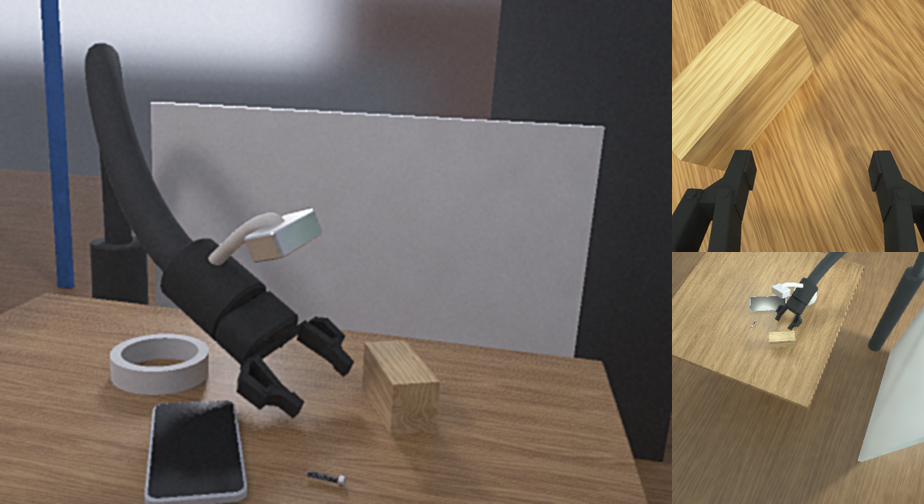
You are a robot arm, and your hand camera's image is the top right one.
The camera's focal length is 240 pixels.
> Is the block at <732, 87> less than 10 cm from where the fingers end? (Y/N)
Y.
